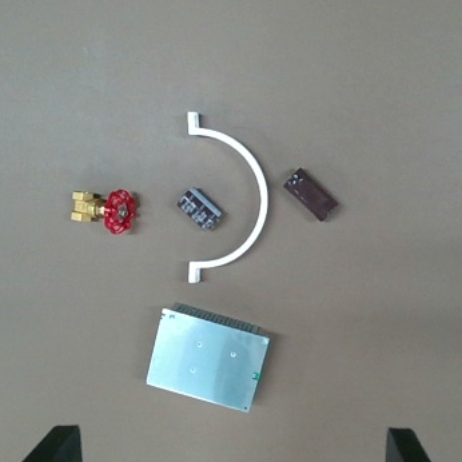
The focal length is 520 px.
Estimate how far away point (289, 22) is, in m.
0.585
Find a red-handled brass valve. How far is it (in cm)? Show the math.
Position in the image: (118, 208)
Opposite edges: (71, 212), (136, 212)
Span in the image = 136 - 71 = 65 px
Actual span ≈ 7.7 cm
Depth = focal length * actual span / span in the image = 520 * 7.7 / 65 = 61.6 cm
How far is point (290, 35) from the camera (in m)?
0.587
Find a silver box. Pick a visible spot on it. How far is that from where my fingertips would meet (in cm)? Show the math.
Where the fingertips would meet: at (233, 456), depth ≈ 16.4 cm
Silver box: at (206, 354), depth ≈ 61.6 cm
Ahead = object depth - fingertip depth = 61.6 - 16.4 = 45.2 cm
Right of the fingertips ≈ -6.1 cm
Down from the fingertips ≈ 4.9 cm
Straight-line distance = sqrt(ahead^2 + right^2 + down^2) = sqrt(45.2^2 + (-6.1)^2 + 4.9^2) = 45.9 cm
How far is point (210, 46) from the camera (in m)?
0.594
